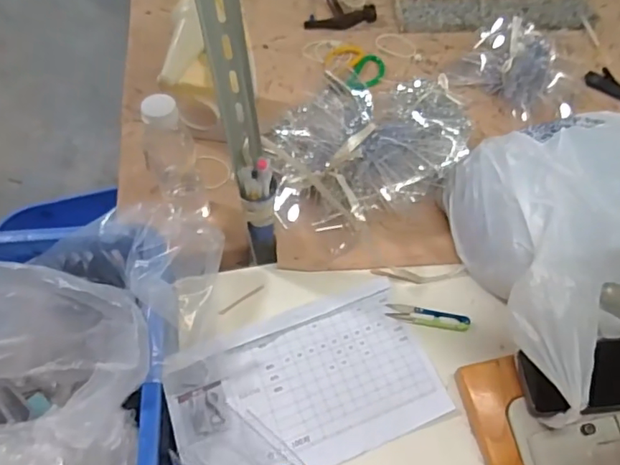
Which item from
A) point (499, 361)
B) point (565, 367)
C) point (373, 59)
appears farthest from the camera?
point (373, 59)

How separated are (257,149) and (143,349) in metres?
0.237

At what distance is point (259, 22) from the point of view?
999 millimetres

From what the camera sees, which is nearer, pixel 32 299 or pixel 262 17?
pixel 32 299

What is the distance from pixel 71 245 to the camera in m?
0.657

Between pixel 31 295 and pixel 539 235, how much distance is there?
55.6 cm

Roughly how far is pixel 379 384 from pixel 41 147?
1.502 metres

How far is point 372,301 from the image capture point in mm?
673

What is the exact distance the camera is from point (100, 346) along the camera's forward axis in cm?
61.8

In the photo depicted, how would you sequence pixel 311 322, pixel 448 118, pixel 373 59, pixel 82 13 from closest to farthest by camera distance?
pixel 311 322 < pixel 448 118 < pixel 373 59 < pixel 82 13

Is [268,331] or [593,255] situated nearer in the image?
[593,255]

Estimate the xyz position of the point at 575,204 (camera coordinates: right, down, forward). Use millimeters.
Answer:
(293, -31, 571)

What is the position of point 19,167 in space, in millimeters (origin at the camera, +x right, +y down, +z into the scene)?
(-880, -197, 1664)

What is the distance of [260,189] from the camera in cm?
56.7

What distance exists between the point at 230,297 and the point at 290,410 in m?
0.159

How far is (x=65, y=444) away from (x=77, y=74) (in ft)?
5.549

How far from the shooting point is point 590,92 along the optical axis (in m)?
0.896

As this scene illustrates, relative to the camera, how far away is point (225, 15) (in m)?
0.446

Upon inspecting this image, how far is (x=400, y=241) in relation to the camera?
70.9cm

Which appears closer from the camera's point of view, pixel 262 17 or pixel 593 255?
pixel 593 255

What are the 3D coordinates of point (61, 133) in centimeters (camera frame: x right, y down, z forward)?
(-80.4, -32.0, 177.1)

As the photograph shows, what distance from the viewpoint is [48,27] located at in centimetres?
211.5

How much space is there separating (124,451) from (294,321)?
0.752 ft
